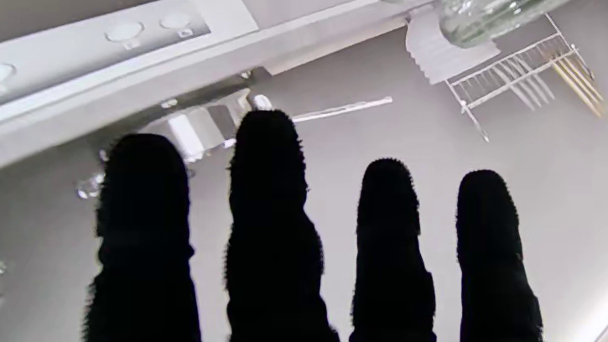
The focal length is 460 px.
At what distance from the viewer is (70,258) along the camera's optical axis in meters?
0.35

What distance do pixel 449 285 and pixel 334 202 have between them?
4.93 inches

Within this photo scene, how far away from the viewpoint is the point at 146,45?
41.1cm

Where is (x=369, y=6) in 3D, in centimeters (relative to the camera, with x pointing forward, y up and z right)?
(47.0, 17.4, 7.0)

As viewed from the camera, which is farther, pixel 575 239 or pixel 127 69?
pixel 575 239

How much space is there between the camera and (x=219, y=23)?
1.415 ft

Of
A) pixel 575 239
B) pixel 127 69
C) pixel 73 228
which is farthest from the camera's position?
pixel 575 239

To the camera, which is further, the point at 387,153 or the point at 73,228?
the point at 387,153

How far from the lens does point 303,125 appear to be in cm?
41.3

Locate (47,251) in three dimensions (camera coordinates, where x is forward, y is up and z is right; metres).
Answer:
(0.351, -0.056, -0.178)

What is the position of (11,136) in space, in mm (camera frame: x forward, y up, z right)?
(368, 27, -215)

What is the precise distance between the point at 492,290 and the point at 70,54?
389 millimetres

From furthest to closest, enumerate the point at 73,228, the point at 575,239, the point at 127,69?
the point at 575,239
the point at 127,69
the point at 73,228

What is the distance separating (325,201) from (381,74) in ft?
0.47

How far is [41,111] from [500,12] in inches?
13.89

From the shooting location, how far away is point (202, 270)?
14.45 inches

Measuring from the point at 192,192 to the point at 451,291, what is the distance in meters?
0.23

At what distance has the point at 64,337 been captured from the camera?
33.9 centimetres

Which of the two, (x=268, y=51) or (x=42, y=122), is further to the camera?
(x=268, y=51)

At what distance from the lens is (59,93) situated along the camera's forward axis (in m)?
0.39

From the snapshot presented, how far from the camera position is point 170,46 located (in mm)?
414

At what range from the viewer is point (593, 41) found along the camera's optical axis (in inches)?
21.41

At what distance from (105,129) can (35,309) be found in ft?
0.45
